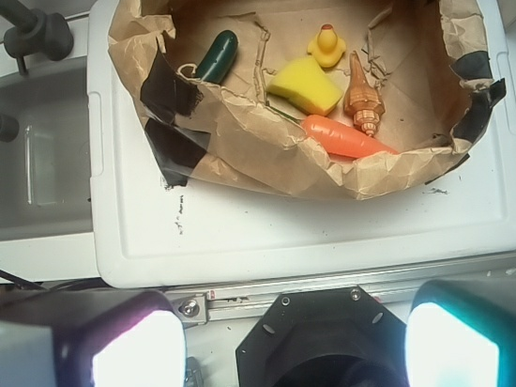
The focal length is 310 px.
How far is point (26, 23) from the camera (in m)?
0.264
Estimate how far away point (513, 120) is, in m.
0.282
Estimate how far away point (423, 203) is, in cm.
28.0
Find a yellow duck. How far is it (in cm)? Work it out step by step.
Position in the image: (328, 47)
Edges: (316, 36), (339, 59)
Span in the image = √((339 - 316)² + (59 - 36)²) = 33 px
True span ≈ 3.0 cm
Distance from the camera = focal length · true span / span in the image = 310 · 3.0 / 33 = 28.2 cm
